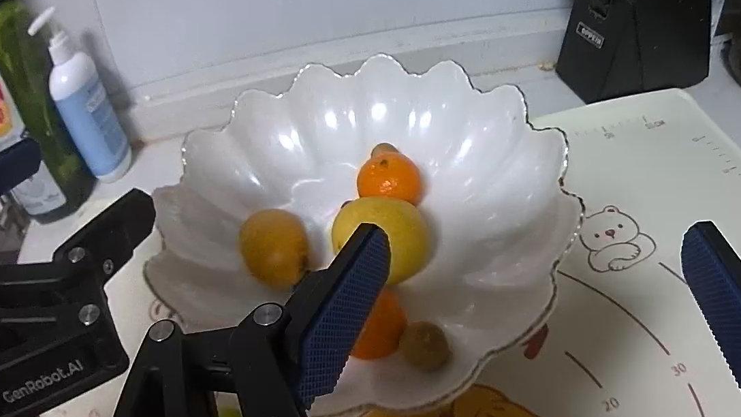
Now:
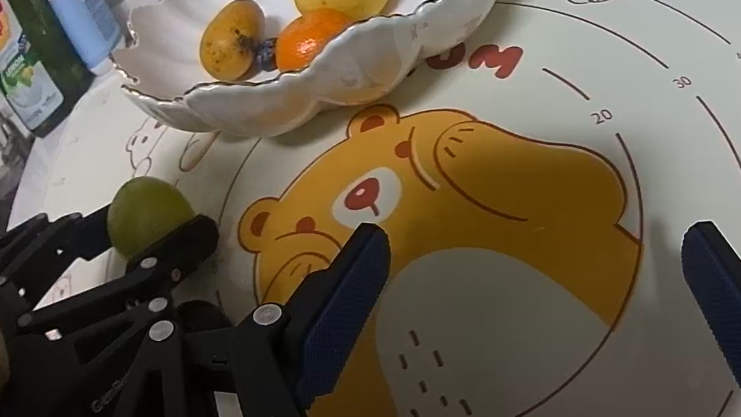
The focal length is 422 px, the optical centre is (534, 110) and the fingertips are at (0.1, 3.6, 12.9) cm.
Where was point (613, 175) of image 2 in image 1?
out of view
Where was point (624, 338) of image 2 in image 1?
out of view
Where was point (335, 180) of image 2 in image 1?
out of view
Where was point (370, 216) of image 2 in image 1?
out of view
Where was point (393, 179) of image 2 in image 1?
out of view
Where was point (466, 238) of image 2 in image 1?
out of view
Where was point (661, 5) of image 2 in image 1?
[672, 276]
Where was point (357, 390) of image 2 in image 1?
out of view
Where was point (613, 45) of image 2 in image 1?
[627, 328]
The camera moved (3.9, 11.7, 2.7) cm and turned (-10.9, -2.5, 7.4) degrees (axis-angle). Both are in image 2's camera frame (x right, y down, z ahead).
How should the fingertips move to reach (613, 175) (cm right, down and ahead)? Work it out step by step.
Same point in image 1: out of view, so can't triangulate
Depth by eye ≈ 17.0 cm
Right of the camera = (x - centre x) × depth / focal length = (613 - 534) × 17.0 / 422 = 3.2 cm
Down from the camera = (y - centre y) × depth / focal length = (175 - 110) × 17.0 / 422 = 2.6 cm
From the fingertips = (right, down, depth) - fingertips = (3.2, 2.6, 17.0) - (0.1, 3.6, 12.9) = (3.1, -1.0, 4.1) cm
Would closing now pinch that exact spot? no
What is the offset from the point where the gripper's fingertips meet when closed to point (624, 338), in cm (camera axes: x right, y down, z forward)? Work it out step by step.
Same point in image 1: out of view, so can't triangulate
Depth by eye ≈ 12.3 cm
Right of the camera ≈ 3.0 cm
Down from the camera ≈ 7.5 cm
From the fingertips = (right, down, depth) - fingertips = (3.0, 7.5, 12.3) - (0.1, 3.6, 12.9) = (2.9, 3.9, -0.6) cm
Would closing now pinch that exact spot? no
